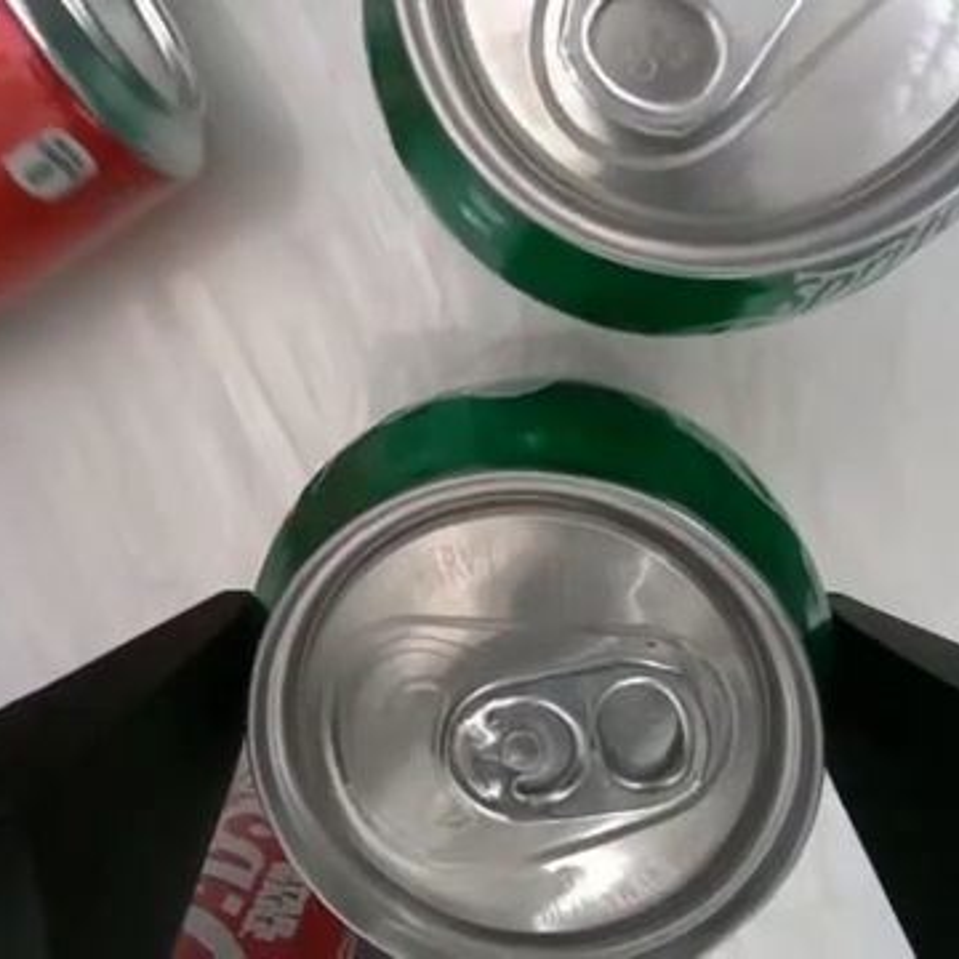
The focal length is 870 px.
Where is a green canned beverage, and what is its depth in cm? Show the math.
Location: (536, 757)
Endpoints: (260, 665), (811, 673)
Span in the image = √((811 − 260)² + (673 − 665)²) = 551 px
Actual span ≈ 5.5 cm
Depth = focal length × actual span / span in the image = 870 × 5.5 / 551 = 8.7 cm
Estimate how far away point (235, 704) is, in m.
0.10
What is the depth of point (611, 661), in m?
0.09
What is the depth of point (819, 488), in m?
0.19
